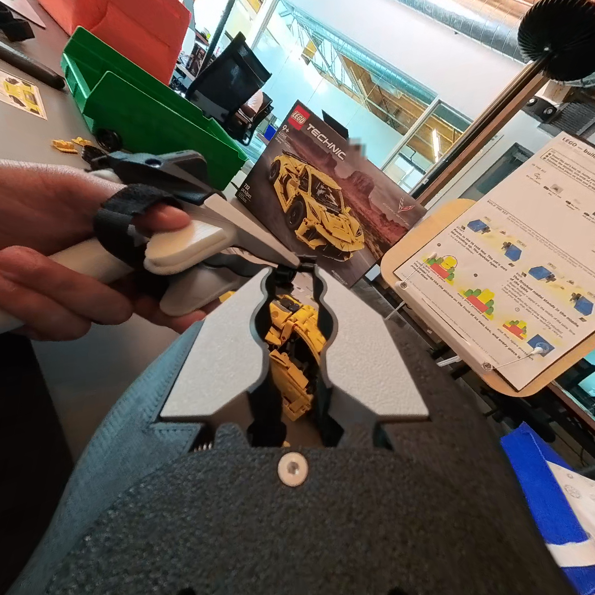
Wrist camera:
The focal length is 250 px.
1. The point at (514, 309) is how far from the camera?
43.9 centimetres
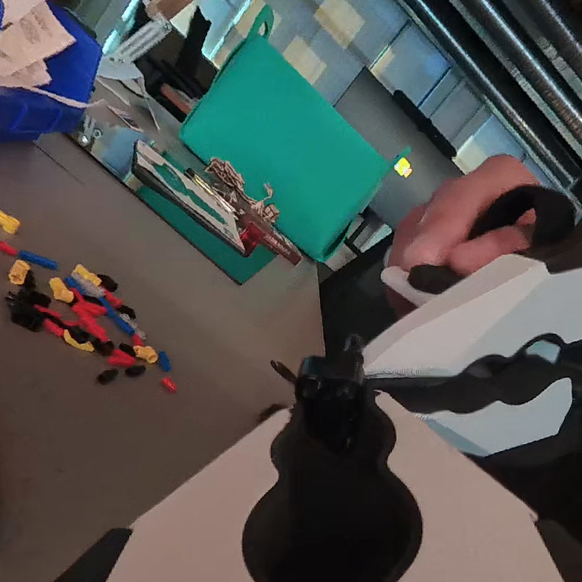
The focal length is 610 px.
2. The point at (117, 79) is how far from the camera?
137.6 centimetres
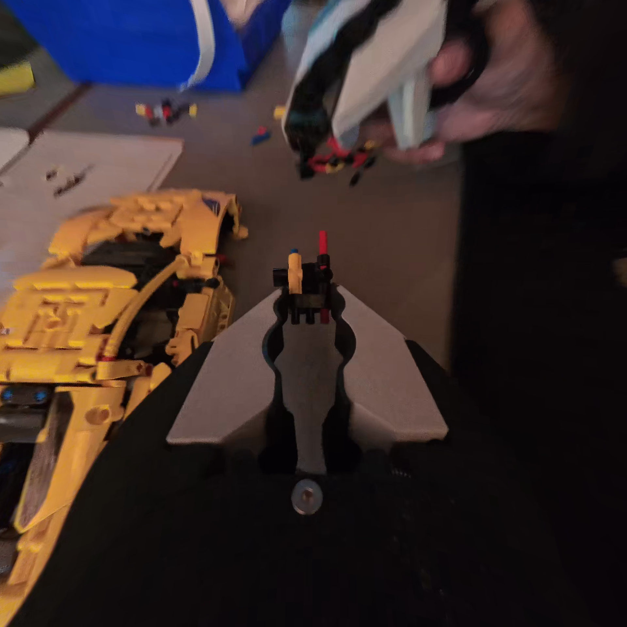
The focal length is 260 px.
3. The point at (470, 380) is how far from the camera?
15.7 centimetres
